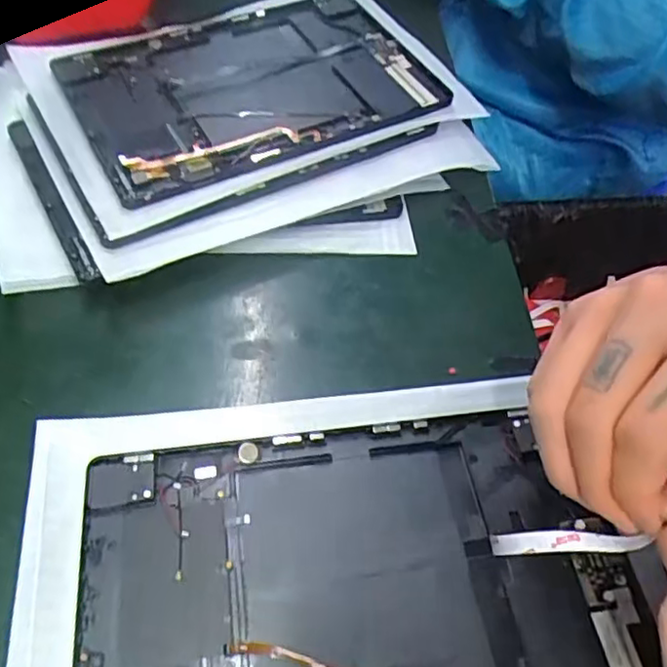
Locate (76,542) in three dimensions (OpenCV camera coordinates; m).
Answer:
(-0.112, 0.091, 0.284)

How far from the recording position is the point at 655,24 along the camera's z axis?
524 millimetres

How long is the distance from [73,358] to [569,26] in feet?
1.60

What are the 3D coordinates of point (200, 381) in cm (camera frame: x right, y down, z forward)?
(-7.0, 2.5, 34.1)

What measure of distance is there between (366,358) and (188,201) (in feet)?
0.45

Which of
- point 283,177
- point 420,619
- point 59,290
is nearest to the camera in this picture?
point 420,619

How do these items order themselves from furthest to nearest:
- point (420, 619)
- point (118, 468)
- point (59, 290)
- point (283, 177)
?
1. point (283, 177)
2. point (59, 290)
3. point (118, 468)
4. point (420, 619)

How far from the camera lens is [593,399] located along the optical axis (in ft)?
0.76

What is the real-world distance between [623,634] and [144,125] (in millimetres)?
380

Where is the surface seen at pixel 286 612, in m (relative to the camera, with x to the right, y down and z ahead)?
(-0.020, 0.118, 0.276)

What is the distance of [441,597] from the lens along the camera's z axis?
0.28m

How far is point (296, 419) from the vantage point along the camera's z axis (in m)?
0.32

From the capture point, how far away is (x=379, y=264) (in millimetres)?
393

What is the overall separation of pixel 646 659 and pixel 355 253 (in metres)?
0.25

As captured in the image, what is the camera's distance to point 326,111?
43.3 cm

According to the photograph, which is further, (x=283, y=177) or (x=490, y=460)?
(x=283, y=177)

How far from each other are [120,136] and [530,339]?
0.920 feet

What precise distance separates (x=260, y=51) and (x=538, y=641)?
395 mm

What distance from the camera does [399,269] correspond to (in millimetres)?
391

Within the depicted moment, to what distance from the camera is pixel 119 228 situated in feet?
1.19

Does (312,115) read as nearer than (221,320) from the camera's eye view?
No

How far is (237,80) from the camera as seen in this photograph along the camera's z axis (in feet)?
1.44

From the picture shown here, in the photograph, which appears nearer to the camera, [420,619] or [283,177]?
[420,619]
